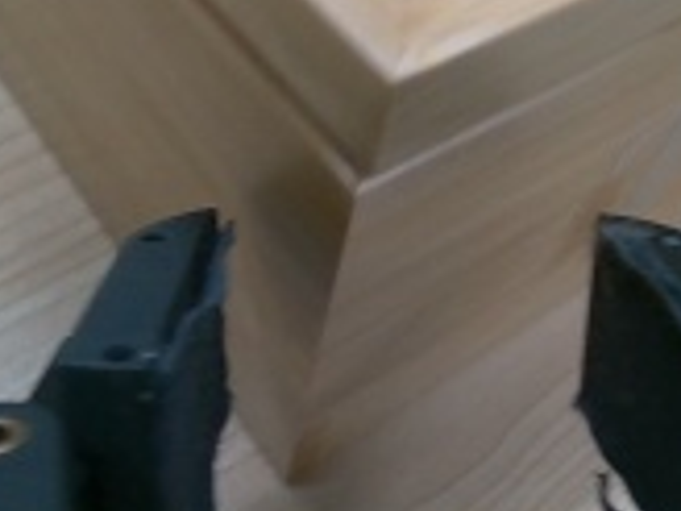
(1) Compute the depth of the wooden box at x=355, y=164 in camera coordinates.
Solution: 3.2in.
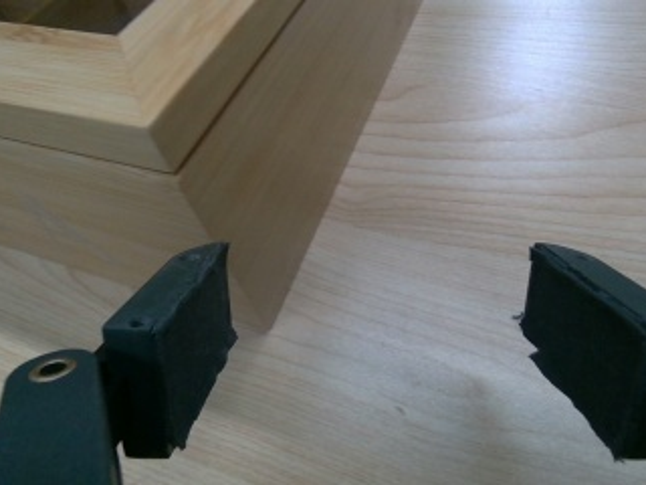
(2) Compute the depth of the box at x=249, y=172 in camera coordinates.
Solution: 3.9in.
